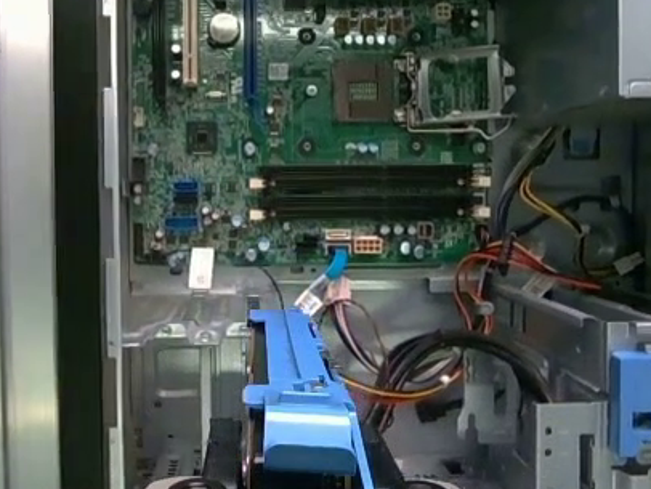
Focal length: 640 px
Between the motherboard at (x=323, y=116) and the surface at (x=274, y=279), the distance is 117 millimeters.
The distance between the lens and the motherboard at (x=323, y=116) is 430 millimeters.
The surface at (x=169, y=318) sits 332 millimeters from the camera.
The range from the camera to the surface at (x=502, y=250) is 413 millimeters.
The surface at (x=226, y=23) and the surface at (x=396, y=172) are 152 millimeters apart.
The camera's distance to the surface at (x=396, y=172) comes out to 435 millimeters.
